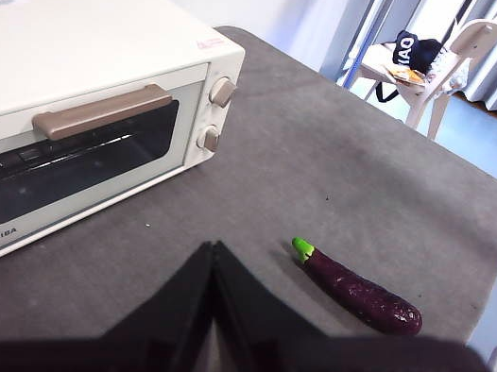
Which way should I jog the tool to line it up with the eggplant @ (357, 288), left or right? The eggplant @ (357, 288)? right.
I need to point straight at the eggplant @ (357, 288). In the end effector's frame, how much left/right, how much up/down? The gripper should go 6.7 in to the right and 9.4 in down.
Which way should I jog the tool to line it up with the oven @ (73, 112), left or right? The oven @ (73, 112)? left.
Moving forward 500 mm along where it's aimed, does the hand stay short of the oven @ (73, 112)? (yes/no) No.
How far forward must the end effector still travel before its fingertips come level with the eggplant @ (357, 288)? 12.7 in or so.
